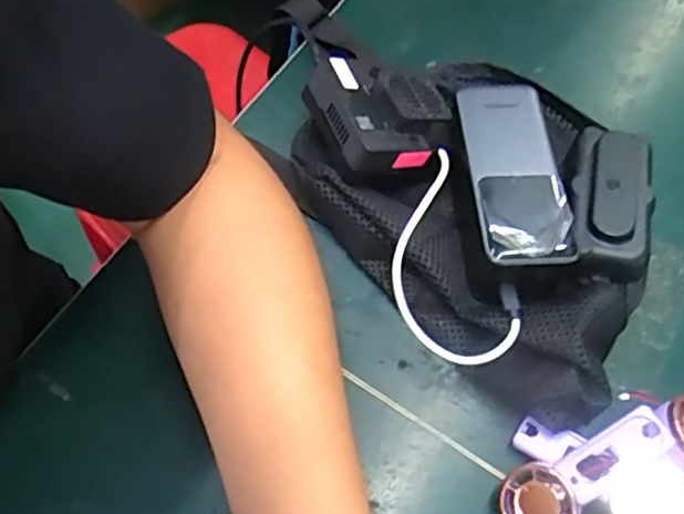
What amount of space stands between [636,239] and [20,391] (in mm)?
368

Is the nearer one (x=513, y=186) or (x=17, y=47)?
(x=17, y=47)

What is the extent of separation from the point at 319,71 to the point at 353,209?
9.2 cm

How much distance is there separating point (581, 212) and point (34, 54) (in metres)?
0.296

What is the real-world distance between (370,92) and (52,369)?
9.87 inches

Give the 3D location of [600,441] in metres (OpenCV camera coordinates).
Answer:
(0.131, 0.093, 0.327)

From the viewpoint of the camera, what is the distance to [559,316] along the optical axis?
35.7 centimetres

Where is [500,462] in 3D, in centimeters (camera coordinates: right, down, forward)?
(9.0, 11.7, 37.0)

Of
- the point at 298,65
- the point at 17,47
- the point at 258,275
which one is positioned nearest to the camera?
the point at 17,47

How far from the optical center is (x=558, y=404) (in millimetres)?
351

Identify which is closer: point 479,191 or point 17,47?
point 17,47

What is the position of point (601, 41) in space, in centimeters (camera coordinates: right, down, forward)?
(19.6, -16.3, 49.1)

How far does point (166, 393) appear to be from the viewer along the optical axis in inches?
14.99

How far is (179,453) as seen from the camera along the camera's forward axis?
37.1 cm

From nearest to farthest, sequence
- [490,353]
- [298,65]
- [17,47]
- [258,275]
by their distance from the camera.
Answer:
1. [17,47]
2. [258,275]
3. [490,353]
4. [298,65]

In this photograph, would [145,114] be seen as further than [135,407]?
No

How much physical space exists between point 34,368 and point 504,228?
0.282 meters

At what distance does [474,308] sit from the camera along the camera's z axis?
0.385 m

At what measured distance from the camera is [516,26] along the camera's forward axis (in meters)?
0.503

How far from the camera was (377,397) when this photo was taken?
0.386m

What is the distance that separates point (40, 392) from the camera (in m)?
0.383

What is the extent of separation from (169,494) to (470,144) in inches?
10.39

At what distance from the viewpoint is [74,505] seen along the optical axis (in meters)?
0.359
